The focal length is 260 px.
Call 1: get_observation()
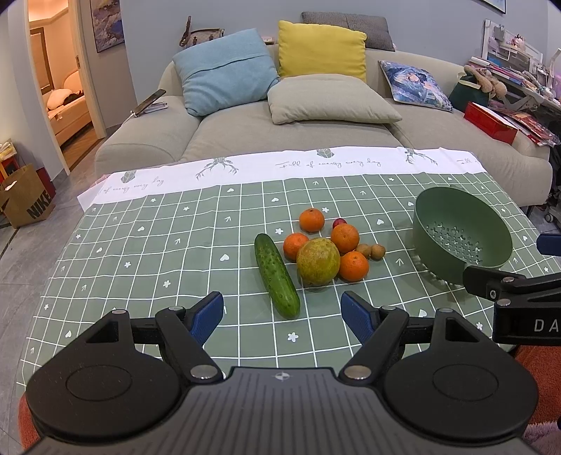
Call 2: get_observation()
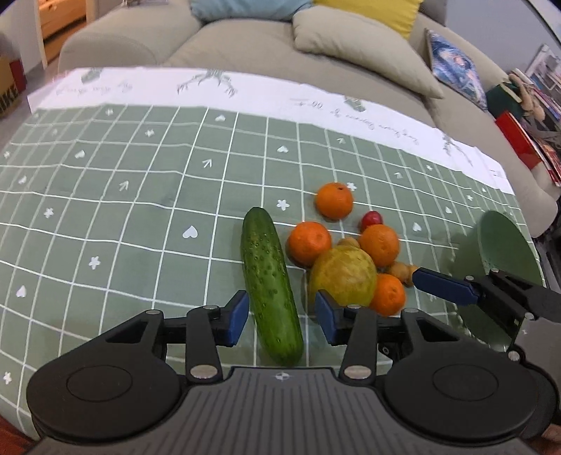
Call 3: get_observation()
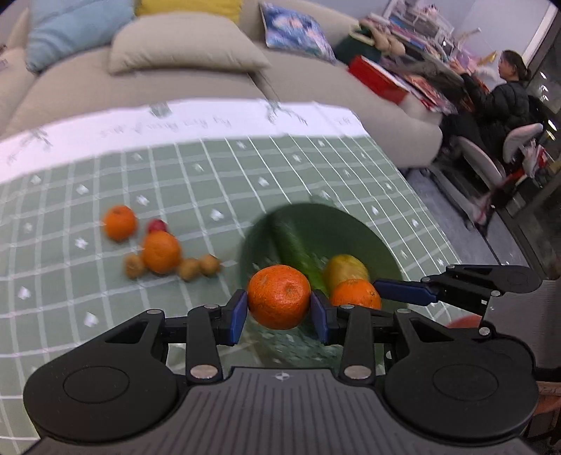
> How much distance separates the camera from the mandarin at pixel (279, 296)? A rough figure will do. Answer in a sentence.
I'd estimate 15 centimeters.
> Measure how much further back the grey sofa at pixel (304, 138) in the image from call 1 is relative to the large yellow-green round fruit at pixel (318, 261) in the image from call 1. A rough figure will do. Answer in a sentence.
It's 41 centimeters deeper.
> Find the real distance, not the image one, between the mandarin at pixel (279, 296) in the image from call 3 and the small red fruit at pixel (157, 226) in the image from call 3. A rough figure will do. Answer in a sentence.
I get 21 centimeters.
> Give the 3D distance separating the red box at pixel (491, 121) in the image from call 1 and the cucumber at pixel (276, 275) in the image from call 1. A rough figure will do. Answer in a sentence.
It's about 120 centimeters.
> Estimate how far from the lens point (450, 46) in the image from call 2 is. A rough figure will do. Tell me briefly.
Depth: 75 centimeters.
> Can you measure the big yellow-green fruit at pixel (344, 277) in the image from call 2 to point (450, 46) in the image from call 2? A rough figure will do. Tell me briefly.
Straight line: 124 centimeters.
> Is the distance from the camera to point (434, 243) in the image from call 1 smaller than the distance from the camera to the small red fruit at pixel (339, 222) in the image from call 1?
Yes.
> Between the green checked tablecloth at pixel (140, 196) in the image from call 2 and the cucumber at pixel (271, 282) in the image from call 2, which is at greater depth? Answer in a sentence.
The more distant is the green checked tablecloth.
